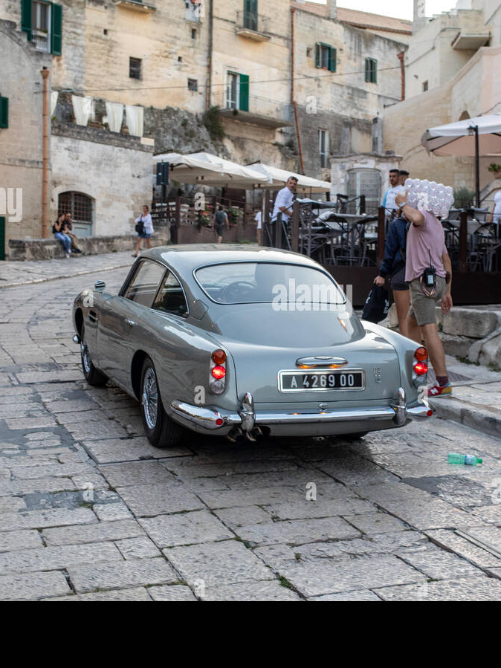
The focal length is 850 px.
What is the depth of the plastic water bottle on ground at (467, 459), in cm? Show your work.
Edges: (447, 458), (482, 461)
Physical size ≈ 25.6 cm
Apparent size = √((482 - 447)² + (461 - 458)²) = 35 px
Distance = focal length · physical size / apparent size = 850 · 25.6 / 35 = 621.7 cm
